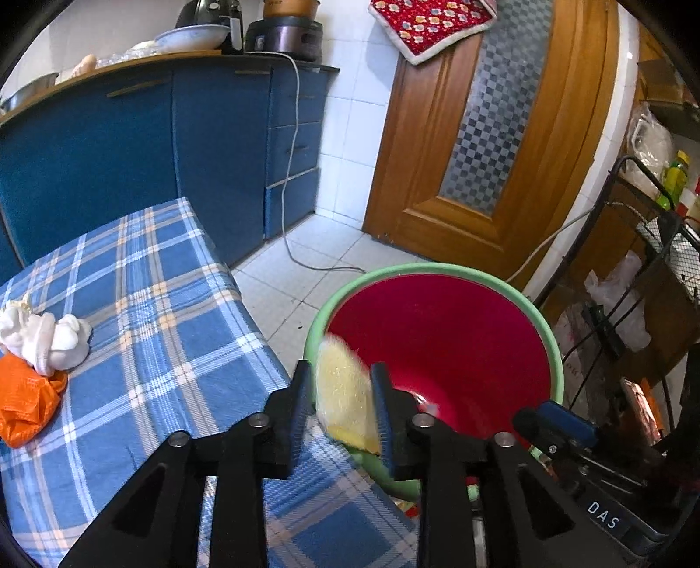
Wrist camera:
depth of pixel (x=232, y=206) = 0.84 m.
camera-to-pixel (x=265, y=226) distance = 1.08 m.
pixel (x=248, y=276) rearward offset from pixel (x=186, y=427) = 0.90 m.
